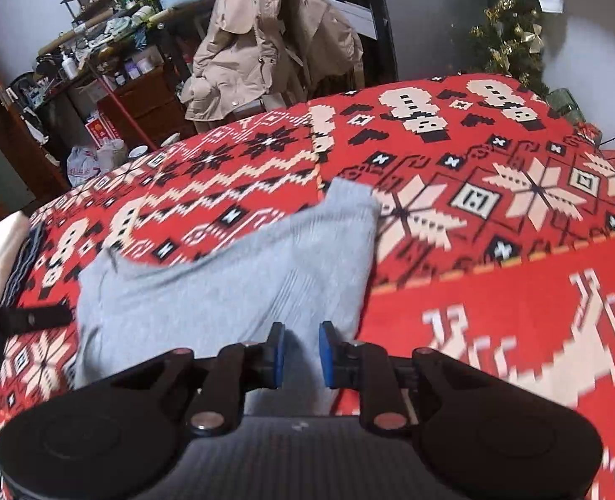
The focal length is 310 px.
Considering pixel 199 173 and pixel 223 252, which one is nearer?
pixel 223 252

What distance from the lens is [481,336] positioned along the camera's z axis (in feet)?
0.519

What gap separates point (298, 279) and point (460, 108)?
0.294m

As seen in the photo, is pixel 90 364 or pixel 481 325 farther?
pixel 90 364

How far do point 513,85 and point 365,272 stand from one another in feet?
1.248

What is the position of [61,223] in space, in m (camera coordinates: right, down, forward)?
(-0.422, -0.048, 0.411)

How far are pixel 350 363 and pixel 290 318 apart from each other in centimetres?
8.1

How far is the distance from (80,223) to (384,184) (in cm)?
43.0

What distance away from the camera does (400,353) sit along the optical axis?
0.550ft

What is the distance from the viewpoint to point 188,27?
1.275 m

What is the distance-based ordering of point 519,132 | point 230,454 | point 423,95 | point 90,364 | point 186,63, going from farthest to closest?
point 186,63 > point 423,95 > point 519,132 > point 90,364 > point 230,454

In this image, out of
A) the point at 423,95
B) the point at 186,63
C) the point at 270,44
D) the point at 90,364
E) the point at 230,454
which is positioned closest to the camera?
the point at 230,454

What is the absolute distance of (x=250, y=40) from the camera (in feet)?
2.368

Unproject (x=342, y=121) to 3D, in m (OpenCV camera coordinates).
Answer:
(0.042, -0.154, 0.349)

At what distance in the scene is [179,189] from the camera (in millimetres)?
350

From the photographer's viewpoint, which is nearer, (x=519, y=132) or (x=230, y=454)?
(x=230, y=454)

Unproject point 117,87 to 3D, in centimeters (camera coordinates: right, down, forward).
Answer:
(-105.5, -91.5, 133.2)

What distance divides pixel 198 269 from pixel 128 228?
16.8 cm

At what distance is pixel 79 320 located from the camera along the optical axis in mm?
226

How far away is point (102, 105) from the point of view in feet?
4.571

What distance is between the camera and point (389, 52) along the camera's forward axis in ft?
3.863

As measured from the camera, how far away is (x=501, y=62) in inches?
34.46

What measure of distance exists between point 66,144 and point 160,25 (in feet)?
4.539
